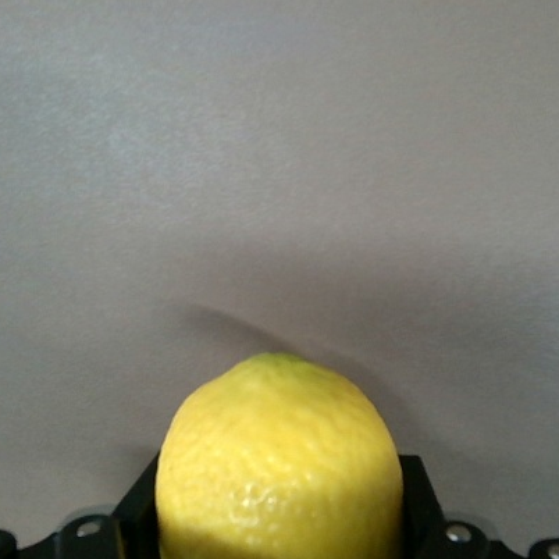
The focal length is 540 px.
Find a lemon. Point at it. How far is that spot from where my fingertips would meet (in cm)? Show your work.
Where the fingertips would meet: pixel (289, 493), depth: about 16.4 cm
Lemon: pixel (280, 481), depth: about 11.5 cm
Forward = object depth - fingertip depth = 11.5 - 16.4 = -4.9 cm
Right of the fingertips: about 0.1 cm
Down from the fingertips: about -2.1 cm
Straight-line distance = sqrt(forward^2 + right^2 + down^2) = sqrt((-4.9)^2 + 0.1^2 + (-2.1)^2) = 5.3 cm
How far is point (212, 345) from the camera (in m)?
0.167
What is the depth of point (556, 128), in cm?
16.1
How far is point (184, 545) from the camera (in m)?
0.119
